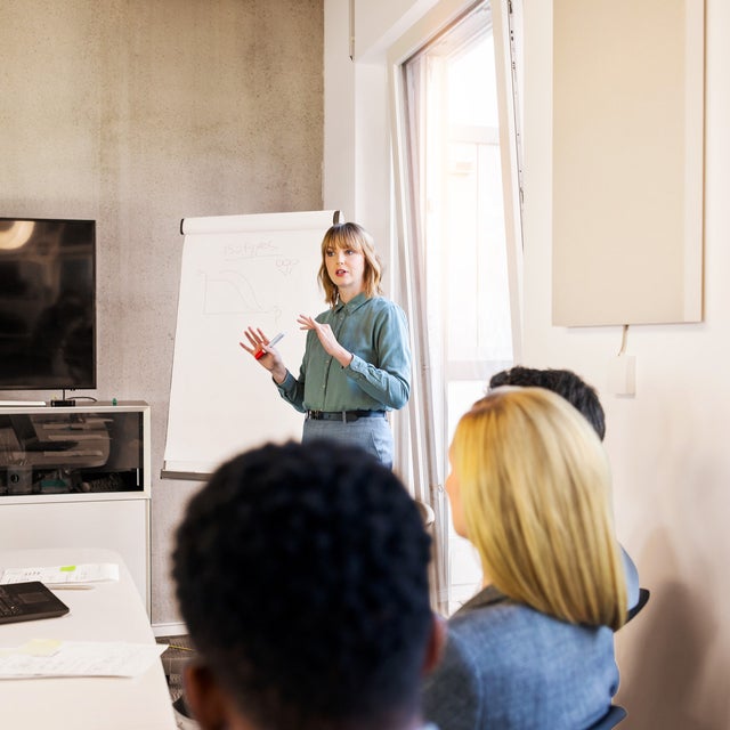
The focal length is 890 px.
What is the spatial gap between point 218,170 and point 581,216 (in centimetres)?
256

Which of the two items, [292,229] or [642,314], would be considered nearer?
[642,314]

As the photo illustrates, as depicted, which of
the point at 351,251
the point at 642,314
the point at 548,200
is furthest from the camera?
the point at 351,251

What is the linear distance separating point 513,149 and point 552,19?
48 cm

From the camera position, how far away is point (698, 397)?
1.74 m

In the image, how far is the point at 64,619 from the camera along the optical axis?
5.61 feet

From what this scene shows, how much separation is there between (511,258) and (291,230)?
1.33 m

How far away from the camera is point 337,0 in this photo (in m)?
4.26

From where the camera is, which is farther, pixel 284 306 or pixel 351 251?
pixel 284 306

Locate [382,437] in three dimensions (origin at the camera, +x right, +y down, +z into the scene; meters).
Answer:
(0.06, 0.24, 2.97)

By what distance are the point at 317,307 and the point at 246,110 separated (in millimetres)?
1244

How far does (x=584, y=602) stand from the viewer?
3.40 feet

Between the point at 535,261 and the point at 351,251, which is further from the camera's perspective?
the point at 351,251

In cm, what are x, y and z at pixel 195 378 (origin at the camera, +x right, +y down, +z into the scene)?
(-72, 6, 379)

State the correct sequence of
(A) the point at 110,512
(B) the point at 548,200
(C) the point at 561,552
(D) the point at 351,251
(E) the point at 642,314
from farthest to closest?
(A) the point at 110,512 > (D) the point at 351,251 > (B) the point at 548,200 > (E) the point at 642,314 > (C) the point at 561,552

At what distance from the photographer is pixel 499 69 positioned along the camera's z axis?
9.16 feet

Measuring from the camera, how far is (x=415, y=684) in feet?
1.62

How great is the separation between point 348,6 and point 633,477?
2903mm

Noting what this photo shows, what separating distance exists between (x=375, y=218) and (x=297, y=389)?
3.63 ft

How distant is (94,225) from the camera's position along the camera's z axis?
12.5ft

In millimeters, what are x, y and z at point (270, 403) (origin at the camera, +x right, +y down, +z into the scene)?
(-396, 161, 3760)

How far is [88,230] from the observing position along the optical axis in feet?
12.6

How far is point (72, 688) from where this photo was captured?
1.33 metres
